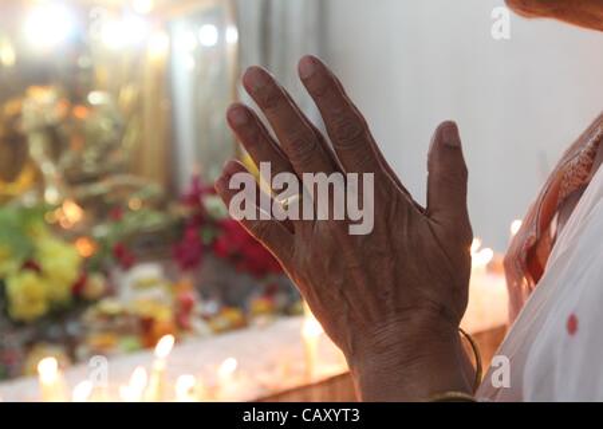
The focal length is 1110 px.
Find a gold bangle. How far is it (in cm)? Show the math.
Location: (477, 358)
Edge pixels: (460, 327), (479, 386)
Size in pixels = √((479 - 460)² + (386 - 327)²) = 62 px
Actual size ≈ 3.5 cm
Distance from the camera = focal length × actual size / size in pixels = 1110 × 3.5 / 62 = 62.7 cm
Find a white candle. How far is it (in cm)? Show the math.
Location: (160, 369)
Edge pixels: (153, 401), (166, 335)
Size in pixels = √((166 - 153)² + (401 - 335)²) = 67 px
Actual size ≈ 5.5 cm
Distance from the camera = focal length × actual size / size in pixels = 1110 × 5.5 / 67 = 91.1 cm
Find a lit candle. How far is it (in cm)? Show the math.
Location: (311, 342)
Edge pixels: (306, 303), (311, 380)
Size in pixels = √((311 - 306)² + (380 - 303)²) = 77 px
Actual size ≈ 6.8 cm
Distance from the camera = focal length × actual size / size in pixels = 1110 × 6.8 / 77 = 98.0 cm
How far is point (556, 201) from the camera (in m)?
0.704
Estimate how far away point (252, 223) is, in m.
0.612
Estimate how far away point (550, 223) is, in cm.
71.2
